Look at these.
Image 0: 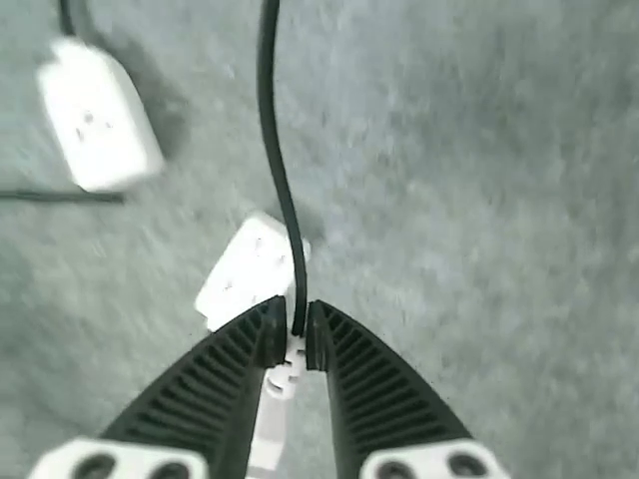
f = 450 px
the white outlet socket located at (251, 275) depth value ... 19.9 centimetres
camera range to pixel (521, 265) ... 20.3 centimetres
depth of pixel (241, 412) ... 9.2 centimetres
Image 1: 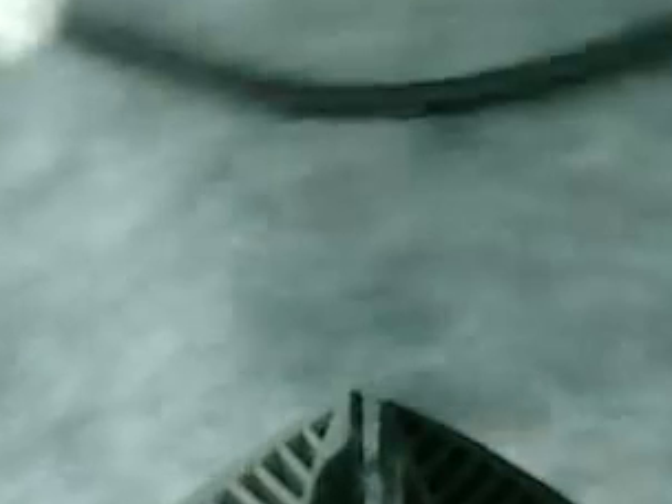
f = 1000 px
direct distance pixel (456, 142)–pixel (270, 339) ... 3.8 centimetres
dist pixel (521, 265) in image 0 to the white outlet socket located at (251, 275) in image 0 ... 12.0 centimetres
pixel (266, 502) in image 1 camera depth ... 10.7 centimetres
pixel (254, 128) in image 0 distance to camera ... 20.0 centimetres
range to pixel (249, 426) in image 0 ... 9.8 centimetres
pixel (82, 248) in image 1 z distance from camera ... 14.4 centimetres
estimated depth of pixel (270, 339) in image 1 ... 14.3 centimetres
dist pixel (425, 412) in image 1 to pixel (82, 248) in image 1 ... 5.2 centimetres
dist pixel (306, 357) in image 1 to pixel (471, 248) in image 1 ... 2.8 centimetres
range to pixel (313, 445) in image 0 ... 24.1 centimetres
